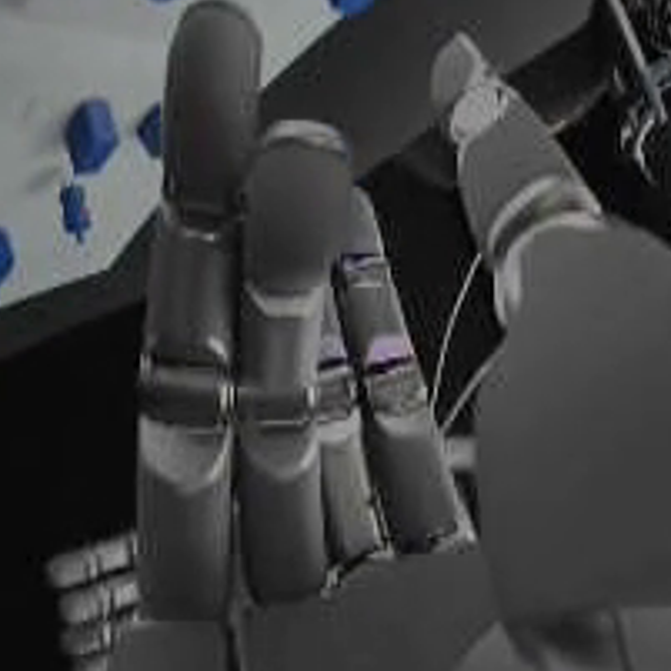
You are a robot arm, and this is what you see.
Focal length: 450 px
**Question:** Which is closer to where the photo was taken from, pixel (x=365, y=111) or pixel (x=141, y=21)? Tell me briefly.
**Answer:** Of the two, pixel (x=365, y=111) and pixel (x=141, y=21), the one nearest the camera is pixel (x=141, y=21).

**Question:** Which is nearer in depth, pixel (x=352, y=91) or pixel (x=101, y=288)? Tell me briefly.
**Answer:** Comparing how far pixel (x=352, y=91) and pixel (x=101, y=288) are from the camera, the nearer is pixel (x=352, y=91).

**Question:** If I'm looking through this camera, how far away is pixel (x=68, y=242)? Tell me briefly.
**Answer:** The z-distance from the camera to pixel (x=68, y=242) is 29.2 cm.

